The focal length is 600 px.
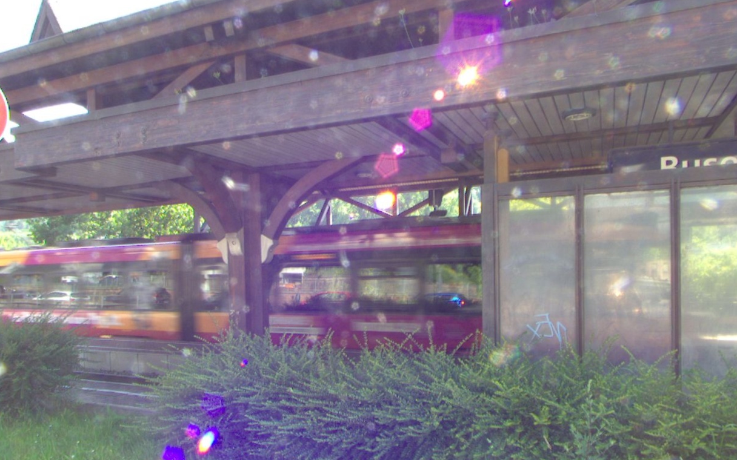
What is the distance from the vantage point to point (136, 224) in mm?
31424

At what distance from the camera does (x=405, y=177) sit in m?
7.89

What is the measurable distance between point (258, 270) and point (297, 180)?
146 centimetres

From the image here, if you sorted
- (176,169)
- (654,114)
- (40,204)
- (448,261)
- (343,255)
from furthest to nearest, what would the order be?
(343,255)
(448,261)
(40,204)
(176,169)
(654,114)

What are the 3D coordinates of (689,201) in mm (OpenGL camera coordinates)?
(2129, 165, -4335)

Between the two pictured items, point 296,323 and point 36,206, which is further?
point 296,323

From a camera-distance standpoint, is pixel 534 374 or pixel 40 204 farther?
pixel 40 204

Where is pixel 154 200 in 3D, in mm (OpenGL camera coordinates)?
(-3401, 455, -9169)

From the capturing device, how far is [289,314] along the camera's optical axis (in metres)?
15.8

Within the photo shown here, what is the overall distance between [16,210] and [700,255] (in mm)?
9828

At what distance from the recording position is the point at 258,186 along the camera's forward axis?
709 centimetres

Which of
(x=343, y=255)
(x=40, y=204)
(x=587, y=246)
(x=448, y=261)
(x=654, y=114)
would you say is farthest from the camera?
(x=343, y=255)

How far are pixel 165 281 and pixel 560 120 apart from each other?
14.8 m

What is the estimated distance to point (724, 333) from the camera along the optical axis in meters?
4.21

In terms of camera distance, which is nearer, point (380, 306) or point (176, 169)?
point (176, 169)

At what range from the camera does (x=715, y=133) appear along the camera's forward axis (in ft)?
19.4

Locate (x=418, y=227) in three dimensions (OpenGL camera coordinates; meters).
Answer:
(1.17, 0.04, -14.81)

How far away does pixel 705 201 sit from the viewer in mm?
4296

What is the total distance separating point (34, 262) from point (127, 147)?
17711 millimetres

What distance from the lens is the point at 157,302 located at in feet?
58.3

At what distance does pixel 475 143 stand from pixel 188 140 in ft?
8.96

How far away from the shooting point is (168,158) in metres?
5.99

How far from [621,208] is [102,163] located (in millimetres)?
5026
